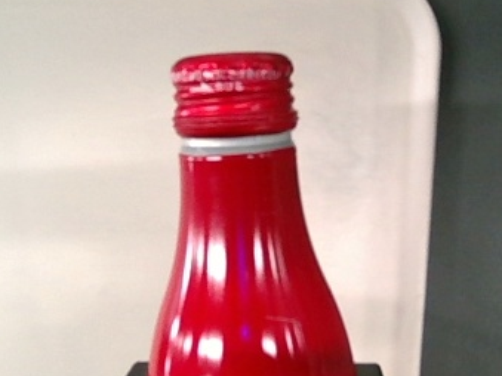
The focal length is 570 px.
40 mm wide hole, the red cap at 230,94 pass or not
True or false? true
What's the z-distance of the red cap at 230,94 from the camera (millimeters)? approx. 112 mm
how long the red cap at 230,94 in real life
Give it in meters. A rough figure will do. approx. 0.02 m
